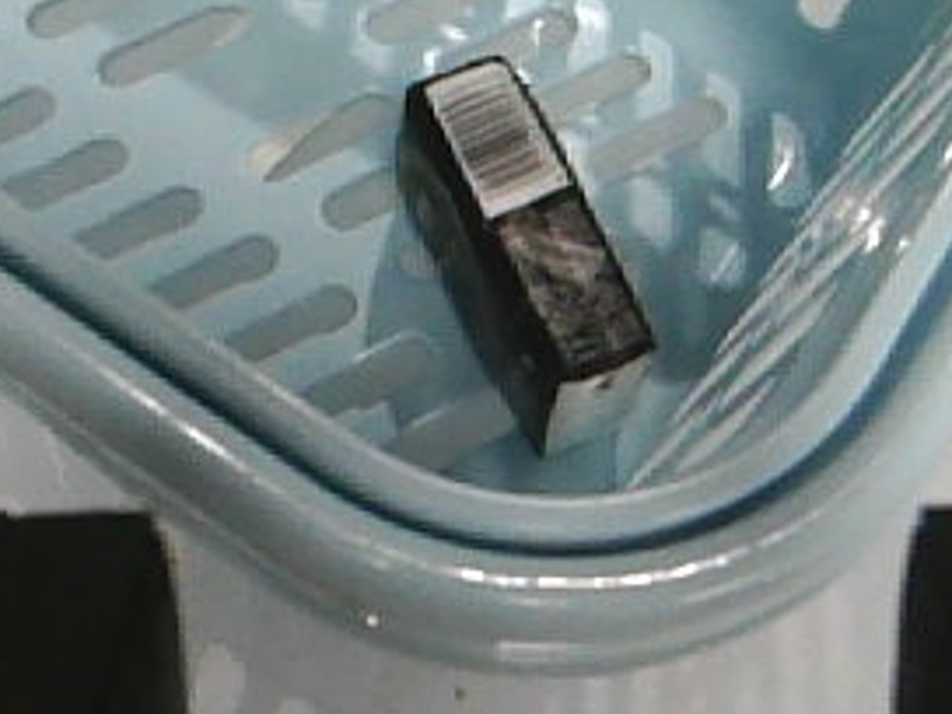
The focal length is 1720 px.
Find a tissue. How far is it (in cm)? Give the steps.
Location: (530, 257)
Edge pixels: (432, 79), (599, 414)
Size in the image = sqrt((599 - 432)^2 + (414 - 79)^2) = 374 px
Real size ≈ 7.6 cm
Depth = focal length * real size / size in the image = 1720 * 7.6 / 374 = 35.0 cm
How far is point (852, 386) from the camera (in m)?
0.202
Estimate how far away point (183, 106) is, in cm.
41.0
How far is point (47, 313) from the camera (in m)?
0.197
